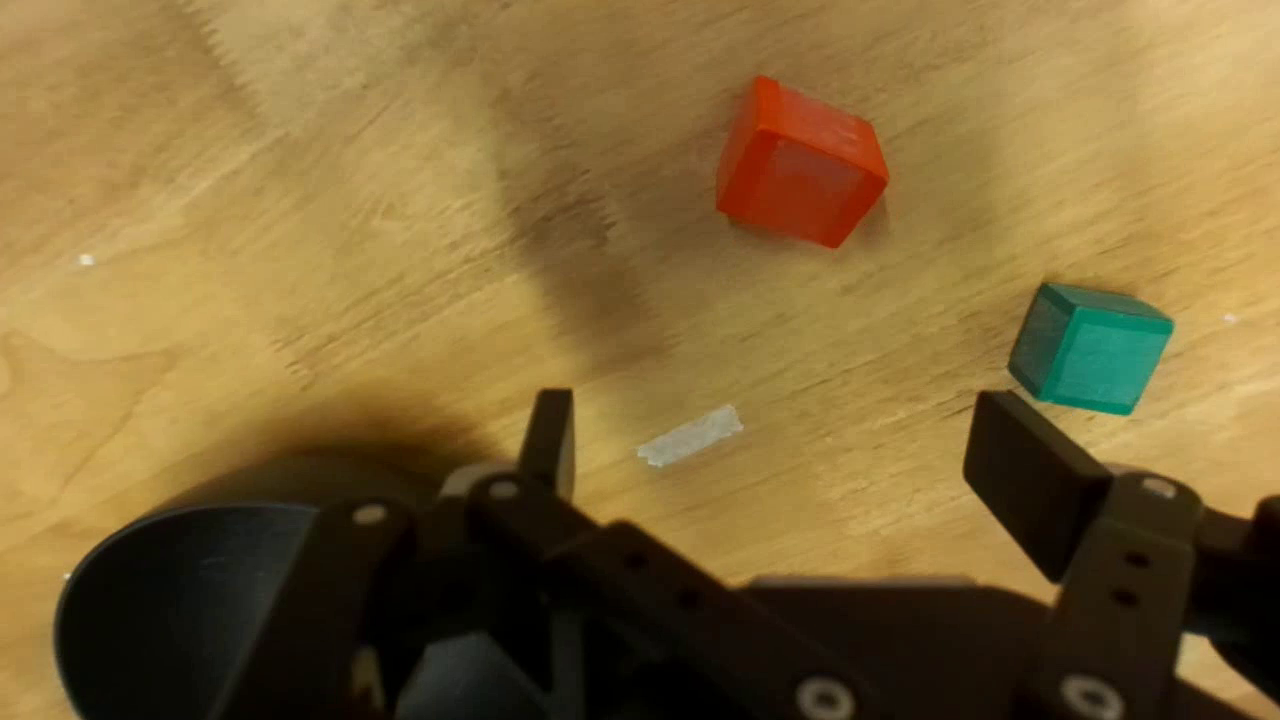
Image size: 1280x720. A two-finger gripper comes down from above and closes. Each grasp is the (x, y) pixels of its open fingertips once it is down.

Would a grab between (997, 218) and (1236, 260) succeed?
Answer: No

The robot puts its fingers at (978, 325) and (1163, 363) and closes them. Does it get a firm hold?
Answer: Yes

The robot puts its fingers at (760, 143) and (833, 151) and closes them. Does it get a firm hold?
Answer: No

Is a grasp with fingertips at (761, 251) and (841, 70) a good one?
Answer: Yes

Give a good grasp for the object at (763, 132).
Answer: [[697, 124], [889, 192]]

